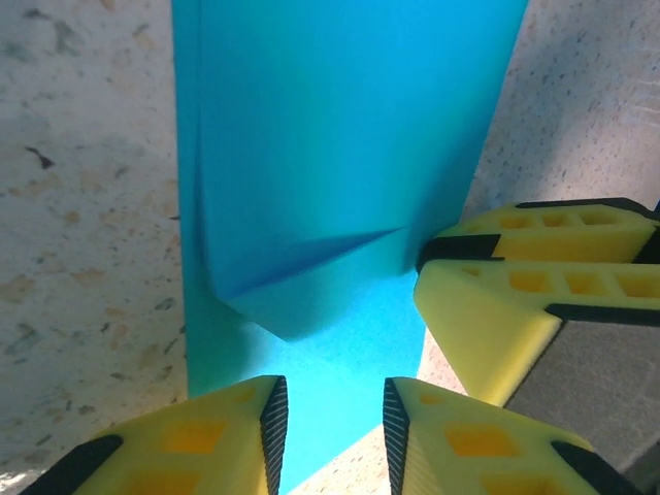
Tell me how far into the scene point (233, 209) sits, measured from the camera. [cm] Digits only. 7.5
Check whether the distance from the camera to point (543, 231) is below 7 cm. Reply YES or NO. NO
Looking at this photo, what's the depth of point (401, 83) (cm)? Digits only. 9.2
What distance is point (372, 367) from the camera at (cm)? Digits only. 14.1
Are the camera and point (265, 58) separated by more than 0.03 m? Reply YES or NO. YES
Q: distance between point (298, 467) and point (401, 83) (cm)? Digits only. 12.2
